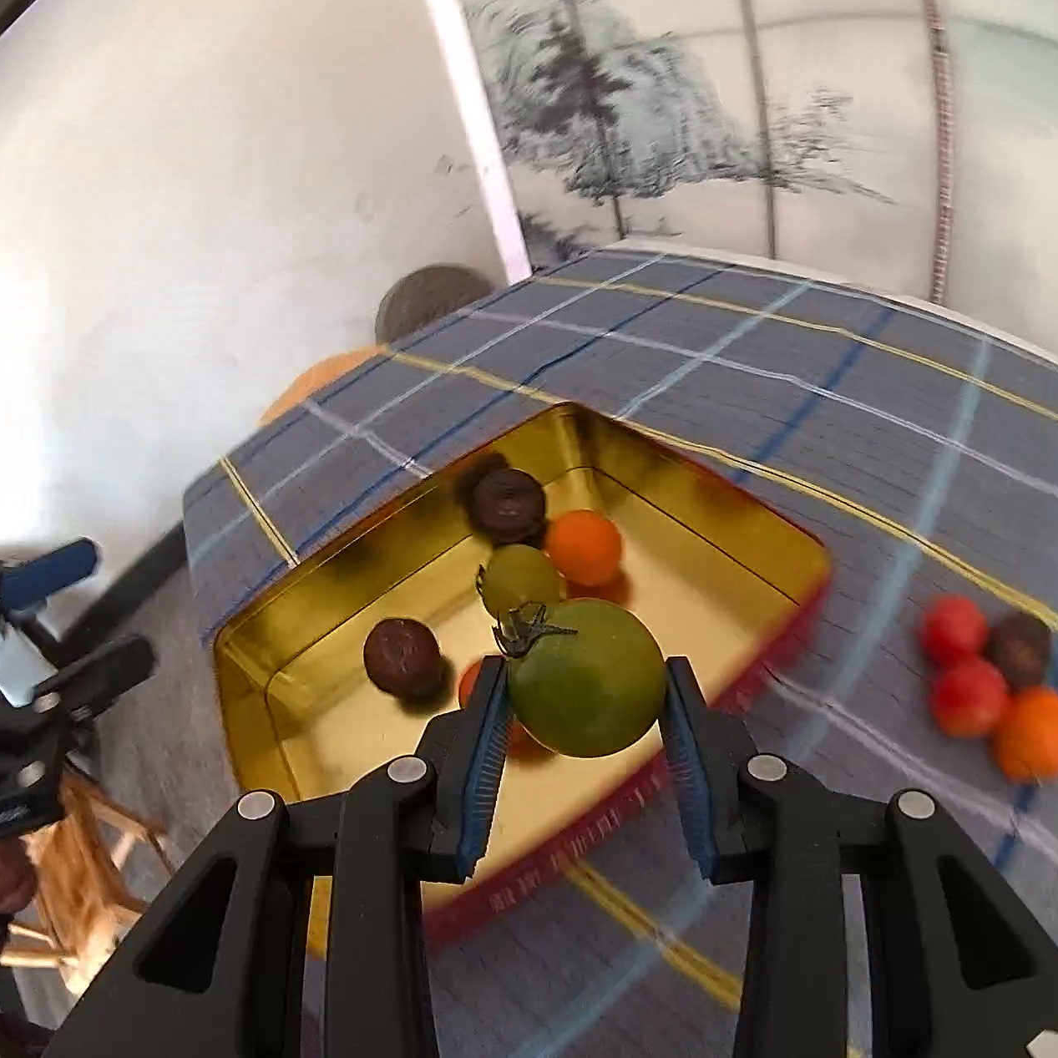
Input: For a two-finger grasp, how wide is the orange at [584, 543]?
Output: roughly 0.033 meters
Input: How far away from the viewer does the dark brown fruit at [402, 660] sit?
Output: roughly 0.211 meters
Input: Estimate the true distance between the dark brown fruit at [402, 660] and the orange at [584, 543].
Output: roughly 0.096 meters
